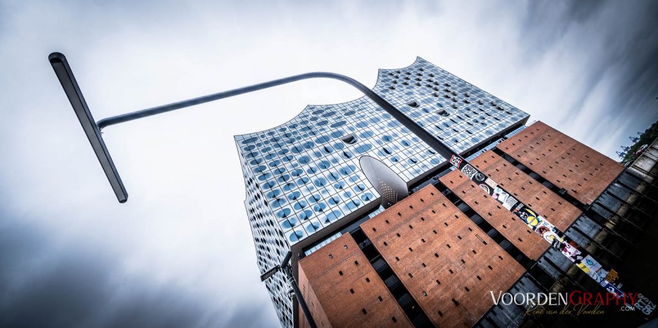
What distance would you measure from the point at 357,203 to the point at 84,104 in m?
29.5

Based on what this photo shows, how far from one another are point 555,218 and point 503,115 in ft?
80.3

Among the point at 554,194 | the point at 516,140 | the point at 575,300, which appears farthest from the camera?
the point at 516,140

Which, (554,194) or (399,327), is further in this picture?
(554,194)

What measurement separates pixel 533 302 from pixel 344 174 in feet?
85.1

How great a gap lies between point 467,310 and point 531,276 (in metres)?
10.7

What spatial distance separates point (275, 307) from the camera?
158 ft

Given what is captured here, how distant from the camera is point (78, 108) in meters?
3.14

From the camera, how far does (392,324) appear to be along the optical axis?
72.3 feet

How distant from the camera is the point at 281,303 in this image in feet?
139

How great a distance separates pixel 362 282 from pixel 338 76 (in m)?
23.0

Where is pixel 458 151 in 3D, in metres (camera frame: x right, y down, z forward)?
(21.89, -2.17, 39.12)

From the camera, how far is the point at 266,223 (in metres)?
36.0

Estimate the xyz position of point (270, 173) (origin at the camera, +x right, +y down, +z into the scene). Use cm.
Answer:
(-853, 141, 3394)

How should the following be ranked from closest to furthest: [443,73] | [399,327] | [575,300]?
[399,327] < [575,300] < [443,73]

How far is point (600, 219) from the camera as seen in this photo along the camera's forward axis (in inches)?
1335

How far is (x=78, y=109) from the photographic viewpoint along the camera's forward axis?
10.3ft

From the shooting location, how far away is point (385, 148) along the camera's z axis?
37906 mm

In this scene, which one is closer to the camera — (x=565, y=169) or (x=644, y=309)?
(x=644, y=309)

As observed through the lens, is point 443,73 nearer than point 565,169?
No

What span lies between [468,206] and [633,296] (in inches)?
679

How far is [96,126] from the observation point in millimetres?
3527

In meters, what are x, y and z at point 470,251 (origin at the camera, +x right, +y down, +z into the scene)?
(16.41, 10.17, 26.92)
